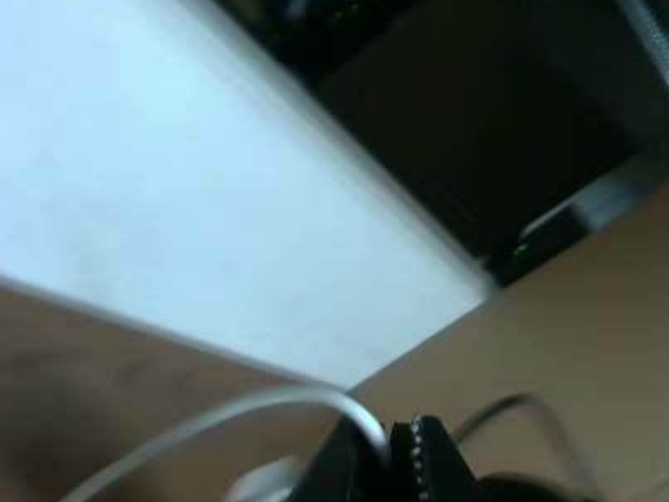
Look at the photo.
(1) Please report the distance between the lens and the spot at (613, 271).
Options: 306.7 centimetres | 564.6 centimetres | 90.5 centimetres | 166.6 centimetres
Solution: 90.5 centimetres
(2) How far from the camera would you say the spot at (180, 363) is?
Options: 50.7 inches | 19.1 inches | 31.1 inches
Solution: 31.1 inches
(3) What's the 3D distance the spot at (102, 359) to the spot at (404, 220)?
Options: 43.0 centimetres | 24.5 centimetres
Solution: 43.0 centimetres
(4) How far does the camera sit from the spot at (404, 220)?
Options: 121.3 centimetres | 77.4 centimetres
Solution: 77.4 centimetres
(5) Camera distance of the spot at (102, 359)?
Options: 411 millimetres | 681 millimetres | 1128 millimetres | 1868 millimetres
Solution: 681 millimetres
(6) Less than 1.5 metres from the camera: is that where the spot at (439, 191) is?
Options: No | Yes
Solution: Yes
